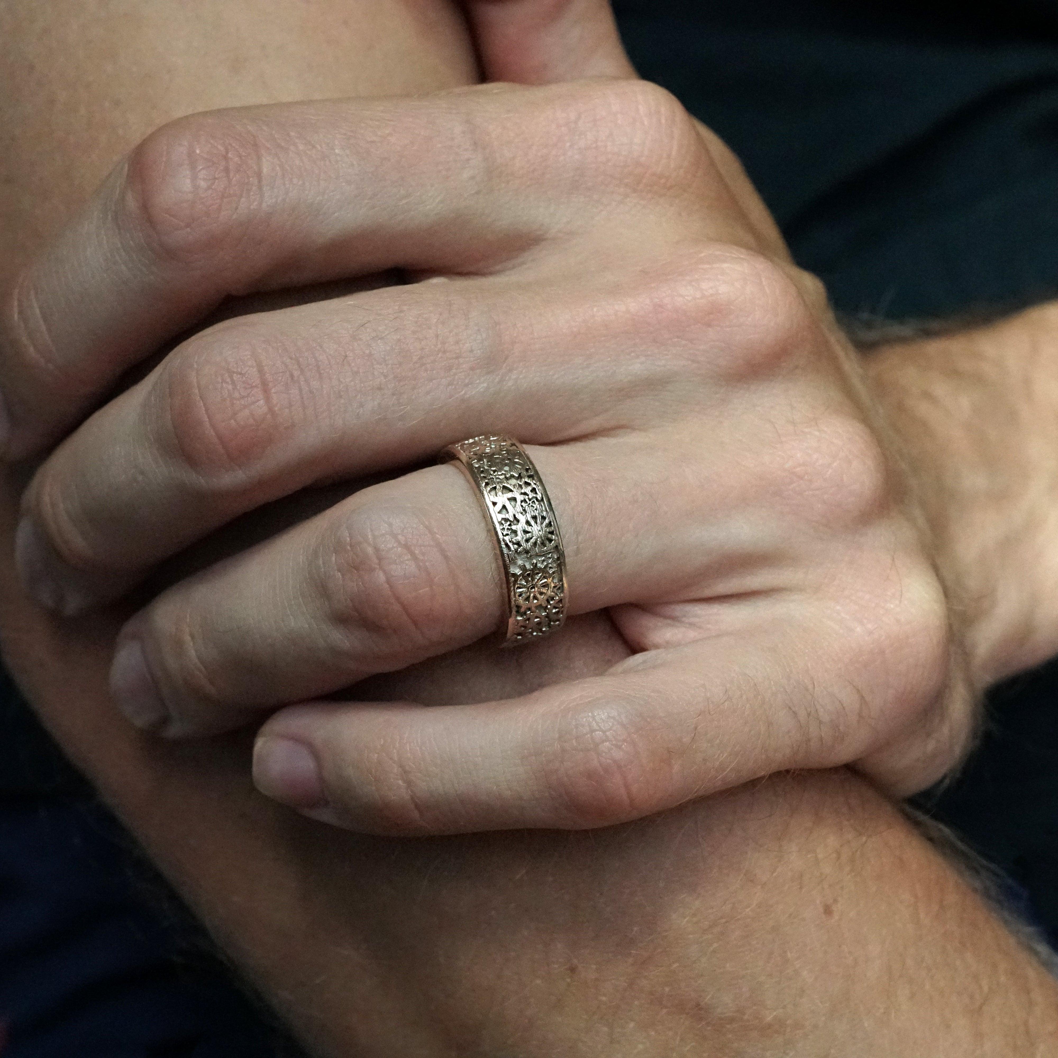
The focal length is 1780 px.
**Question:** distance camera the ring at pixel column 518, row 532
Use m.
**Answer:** 0.177m.

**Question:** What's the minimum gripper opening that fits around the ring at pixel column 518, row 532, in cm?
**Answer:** I'd put it at 0.6cm.

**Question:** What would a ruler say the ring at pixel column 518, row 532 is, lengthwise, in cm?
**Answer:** I'd put the ring at pixel column 518, row 532 at 2.1cm.

